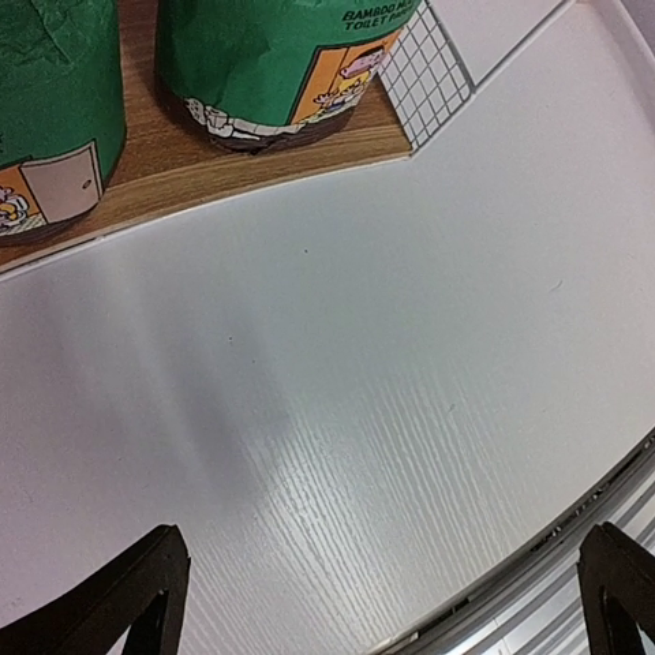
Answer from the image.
[INFO] the roll located at column 41, row 78 left-right relation to gripper: Left
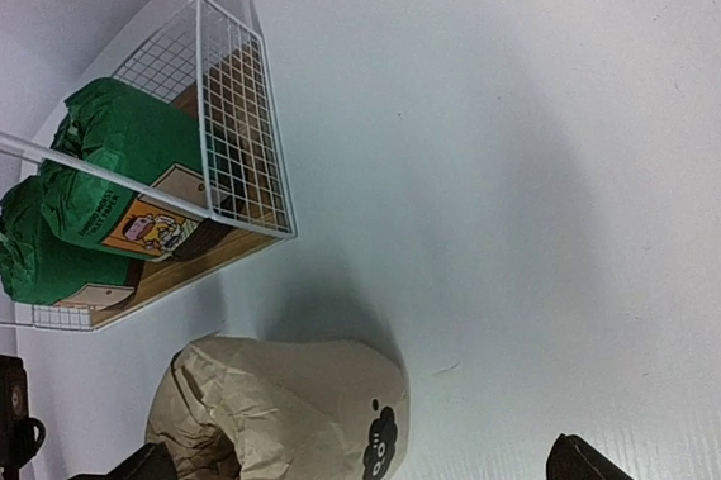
[INFO] the green roll located at column 43, row 270 left-right relation to gripper: Left
